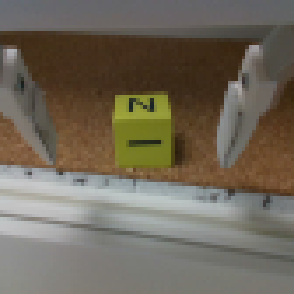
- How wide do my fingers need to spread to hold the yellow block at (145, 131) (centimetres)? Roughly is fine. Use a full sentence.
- In reality, the yellow block at (145, 131) is 3 cm wide.
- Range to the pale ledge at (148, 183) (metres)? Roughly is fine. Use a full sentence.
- In camera coordinates, the pale ledge at (148, 183) has a depth of 0.22 m.
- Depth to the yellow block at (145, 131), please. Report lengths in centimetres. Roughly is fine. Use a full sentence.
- Looking through the camera, the yellow block at (145, 131) is about 21 cm away.
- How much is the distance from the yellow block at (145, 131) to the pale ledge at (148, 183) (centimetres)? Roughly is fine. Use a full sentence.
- Measured point to point, the yellow block at (145, 131) and the pale ledge at (148, 183) are 3 cm apart.
